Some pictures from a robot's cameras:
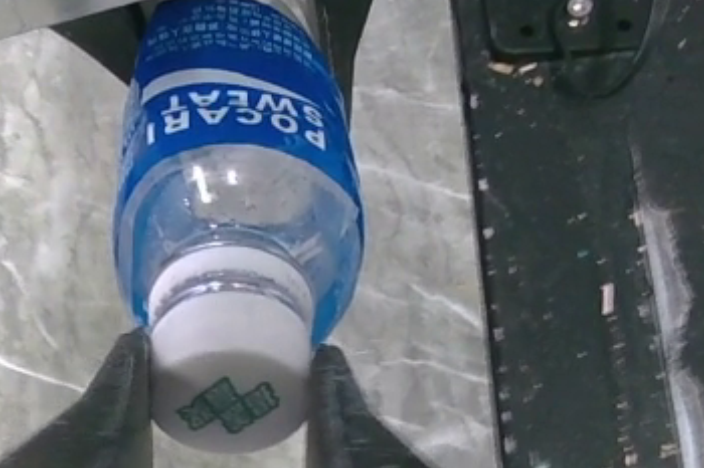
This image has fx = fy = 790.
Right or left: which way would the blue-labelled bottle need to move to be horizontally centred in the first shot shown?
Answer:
right
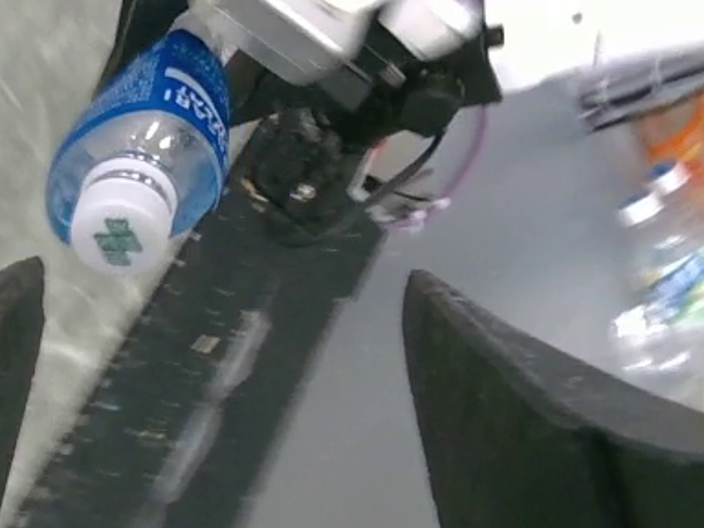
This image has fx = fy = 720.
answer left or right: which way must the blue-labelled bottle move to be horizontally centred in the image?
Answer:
right
